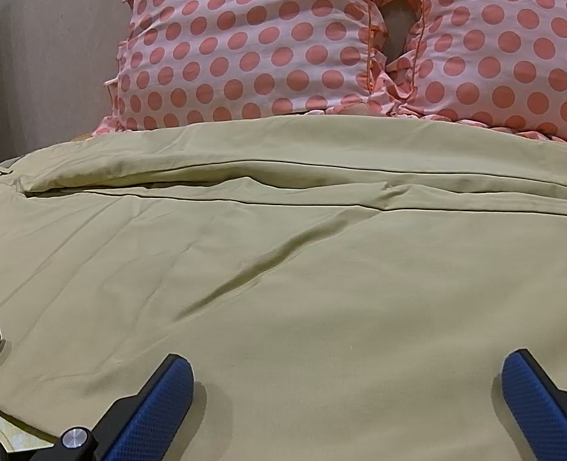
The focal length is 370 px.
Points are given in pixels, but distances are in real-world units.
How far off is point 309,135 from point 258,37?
237 mm

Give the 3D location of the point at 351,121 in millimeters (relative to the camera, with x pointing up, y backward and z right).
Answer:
(103, -336, 61)

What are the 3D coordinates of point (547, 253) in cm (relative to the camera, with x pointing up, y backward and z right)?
(-1.0, -15.2, 13.2)

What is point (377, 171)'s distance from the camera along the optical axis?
25.1 cm

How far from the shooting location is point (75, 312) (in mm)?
151

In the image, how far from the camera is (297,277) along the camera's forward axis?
160 mm

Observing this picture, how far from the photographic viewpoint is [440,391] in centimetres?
9.7

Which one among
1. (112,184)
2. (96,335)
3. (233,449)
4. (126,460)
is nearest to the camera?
(126,460)

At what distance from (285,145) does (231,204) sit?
0.338 feet

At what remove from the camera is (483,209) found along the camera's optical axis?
0.199m

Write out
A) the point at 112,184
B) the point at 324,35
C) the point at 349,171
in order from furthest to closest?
the point at 324,35, the point at 112,184, the point at 349,171

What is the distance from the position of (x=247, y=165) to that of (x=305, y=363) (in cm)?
18.3

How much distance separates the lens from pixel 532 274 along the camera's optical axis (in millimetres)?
141

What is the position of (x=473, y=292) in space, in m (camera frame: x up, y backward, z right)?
(-0.025, -0.136, 0.077)

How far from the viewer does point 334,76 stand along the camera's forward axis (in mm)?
455

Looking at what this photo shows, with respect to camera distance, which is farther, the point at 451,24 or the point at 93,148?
the point at 93,148

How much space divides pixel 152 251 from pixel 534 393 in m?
0.182

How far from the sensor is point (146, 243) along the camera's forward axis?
0.201m

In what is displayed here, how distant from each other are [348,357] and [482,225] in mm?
119

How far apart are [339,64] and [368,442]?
1.518 ft

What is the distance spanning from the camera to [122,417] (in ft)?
0.249

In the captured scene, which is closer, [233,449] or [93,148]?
[233,449]

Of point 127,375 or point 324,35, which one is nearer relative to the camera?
point 127,375
